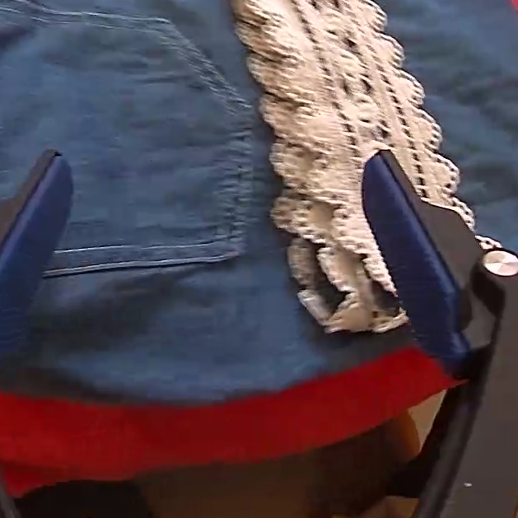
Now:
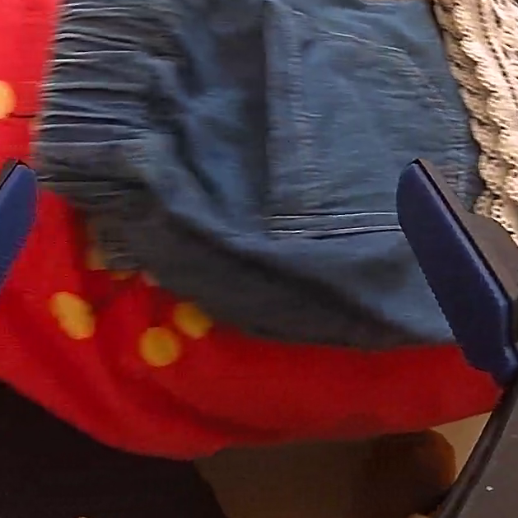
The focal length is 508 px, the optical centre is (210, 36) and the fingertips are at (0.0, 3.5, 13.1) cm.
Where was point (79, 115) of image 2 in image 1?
out of view
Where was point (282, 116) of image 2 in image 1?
out of view
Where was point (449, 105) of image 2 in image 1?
[230, 82]
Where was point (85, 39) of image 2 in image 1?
out of view
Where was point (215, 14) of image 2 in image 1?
out of view
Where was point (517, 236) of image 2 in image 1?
[331, 250]
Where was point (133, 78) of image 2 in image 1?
out of view
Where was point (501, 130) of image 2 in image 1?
[299, 108]
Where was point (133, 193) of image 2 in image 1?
out of view
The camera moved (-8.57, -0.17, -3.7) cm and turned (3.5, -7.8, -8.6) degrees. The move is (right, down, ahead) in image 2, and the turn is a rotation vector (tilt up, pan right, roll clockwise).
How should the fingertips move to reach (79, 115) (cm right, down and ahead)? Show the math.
Same point in image 1: out of view, so can't triangulate
Depth ~ 15.1 cm
Right of the camera = (x - centre x) * depth / focal length = (79 - 210) * 15.1 / 508 = -3.9 cm
Down from the camera = (y - centre y) * depth / focal length = (115 - 36) * 15.1 / 508 = 2.3 cm
Offset = (right, down, depth) - fingertips = (-3.9, 2.3, 15.1) - (0.0, 3.5, 13.1) = (-3.9, -1.2, 2.0) cm
If I closed now, would that point be between the fingertips? no
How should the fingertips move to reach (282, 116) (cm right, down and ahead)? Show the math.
Same point in image 1: out of view, so can't triangulate
Depth ~ 17.0 cm
Right of the camera = (x - centre x) * depth / focal length = (282 - 210) * 17.0 / 508 = 2.4 cm
Down from the camera = (y - centre y) * depth / focal length = (116 - 36) * 17.0 / 508 = 2.7 cm
Offset = (right, down, depth) - fingertips = (2.4, 2.7, 17.0) - (0.0, 3.5, 13.1) = (2.4, -0.8, 3.9) cm
If I closed now, would that point be between the fingertips? no
